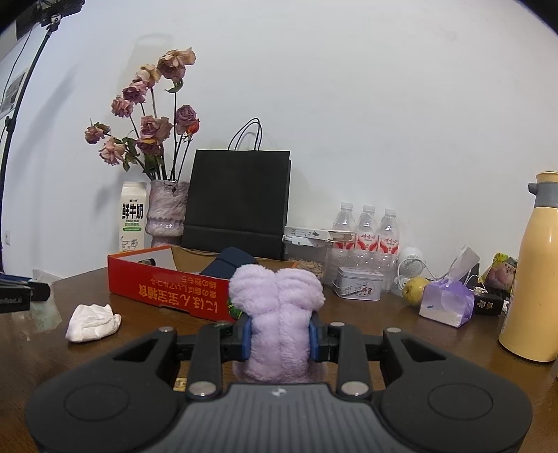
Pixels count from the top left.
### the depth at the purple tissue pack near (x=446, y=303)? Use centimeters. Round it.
43cm.

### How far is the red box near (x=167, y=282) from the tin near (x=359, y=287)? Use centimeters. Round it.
41cm.

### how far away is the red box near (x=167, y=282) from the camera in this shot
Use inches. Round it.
15in.

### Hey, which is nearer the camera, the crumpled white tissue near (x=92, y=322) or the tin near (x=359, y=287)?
The crumpled white tissue.

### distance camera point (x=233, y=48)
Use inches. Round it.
26in.

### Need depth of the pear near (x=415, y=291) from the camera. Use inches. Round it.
20in.

